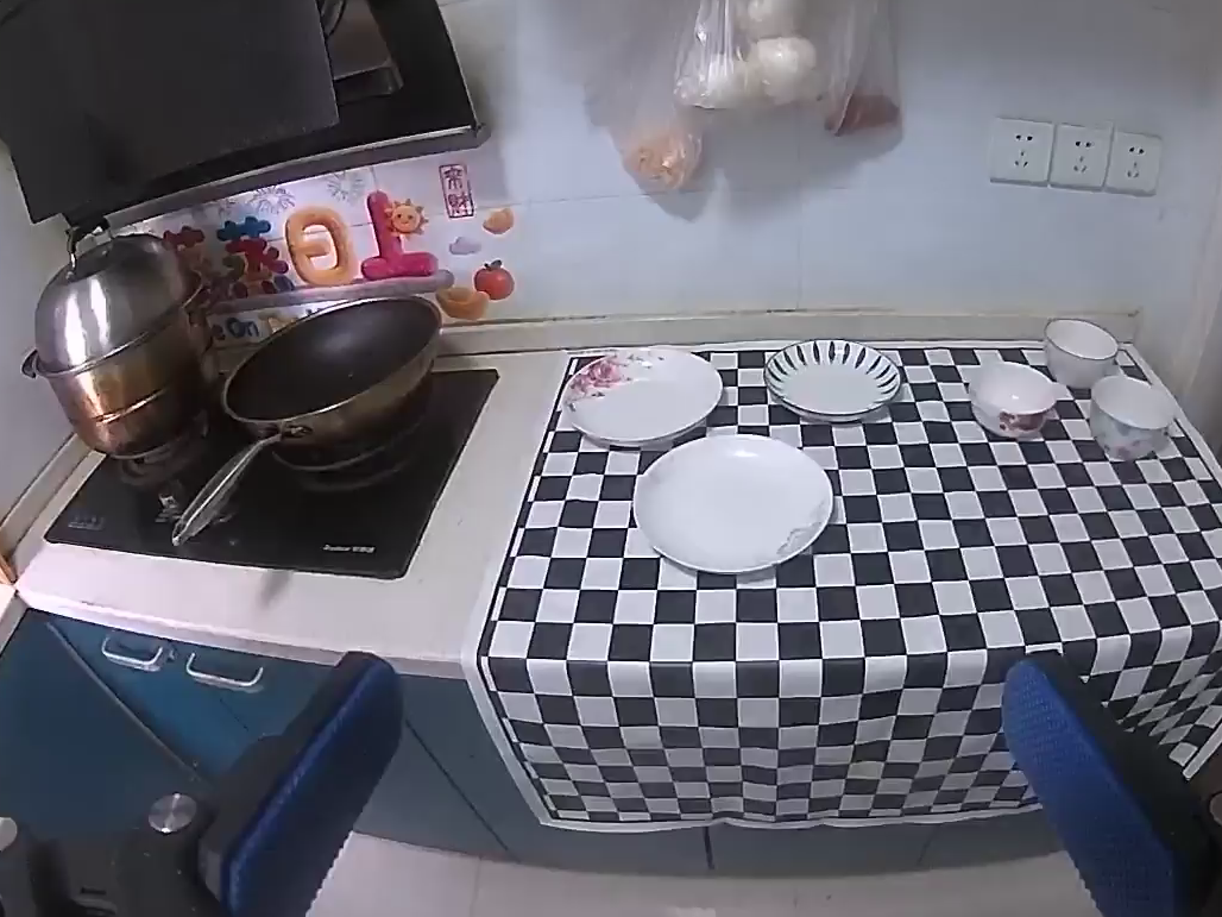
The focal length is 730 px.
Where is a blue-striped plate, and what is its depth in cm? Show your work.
Location: (832, 376)
Edges: (764, 381), (902, 381)
Span in the image = 902 − 764 = 138 px
Physical span ≈ 17.5 cm
Distance from the camera = focal length × physical span ÷ span in the image = 730 × 17.5 ÷ 138 = 92.6 cm
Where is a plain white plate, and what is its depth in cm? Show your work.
Location: (735, 504)
Edges: (635, 489), (830, 521)
Span in the image = √((830 − 635)² + (521 − 489)²) = 198 px
Physical span ≈ 20.4 cm
Distance from the camera = focal length × physical span ÷ span in the image = 730 × 20.4 ÷ 198 = 75.2 cm
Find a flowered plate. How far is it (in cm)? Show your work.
Location: (647, 399)
Edges: (562, 398), (719, 398)
Span in the image = 719 − 562 = 157 px
Physical span ≈ 20.1 cm
Distance from the camera = focal length × physical span ÷ span in the image = 730 × 20.1 ÷ 157 = 93.5 cm
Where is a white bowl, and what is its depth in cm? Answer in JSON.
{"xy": [1078, 350], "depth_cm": 85.4}
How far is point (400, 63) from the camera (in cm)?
69.3
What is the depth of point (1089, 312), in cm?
94.0
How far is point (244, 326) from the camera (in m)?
1.04
